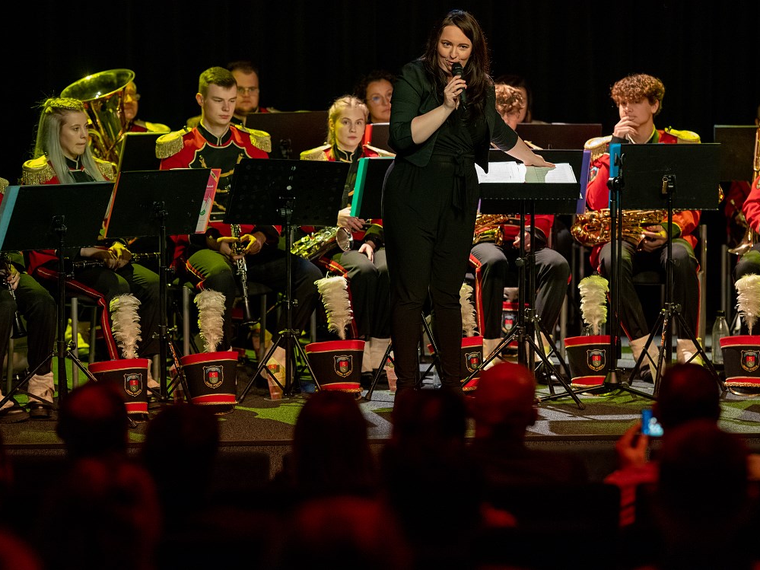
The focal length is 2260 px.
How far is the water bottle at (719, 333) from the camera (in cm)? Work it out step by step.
Endpoints: (723, 312), (714, 364)
Physical size ≈ 32.2 cm
Apparent size = √((723 − 714)² + (364 − 312)²) = 53 px
Distance from the camera = focal length × physical size ÷ apparent size = 2260 × 32.2 ÷ 53 = 1373.1 cm
